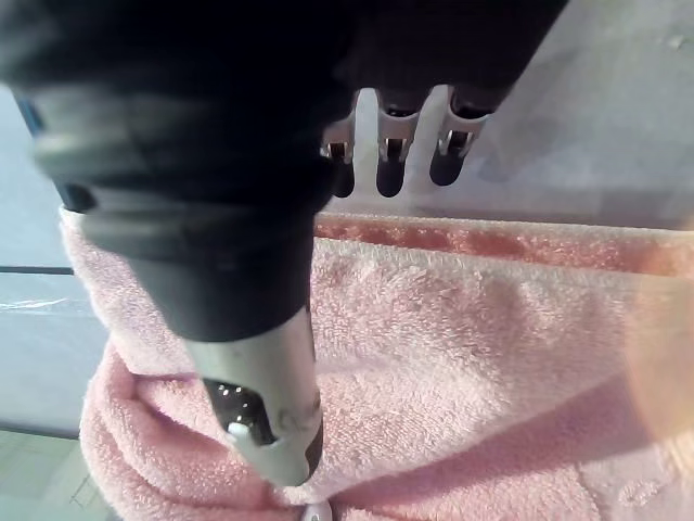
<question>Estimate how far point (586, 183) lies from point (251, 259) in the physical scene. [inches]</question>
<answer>Around 6.7 in</answer>
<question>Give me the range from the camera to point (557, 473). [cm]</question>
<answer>Around 15.4 cm</answer>
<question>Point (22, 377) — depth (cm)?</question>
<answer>Around 31.4 cm</answer>
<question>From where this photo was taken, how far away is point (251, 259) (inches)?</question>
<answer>Around 2.5 in</answer>
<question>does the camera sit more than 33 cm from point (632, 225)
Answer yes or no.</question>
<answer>No</answer>
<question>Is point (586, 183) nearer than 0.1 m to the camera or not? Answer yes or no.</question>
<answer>No</answer>
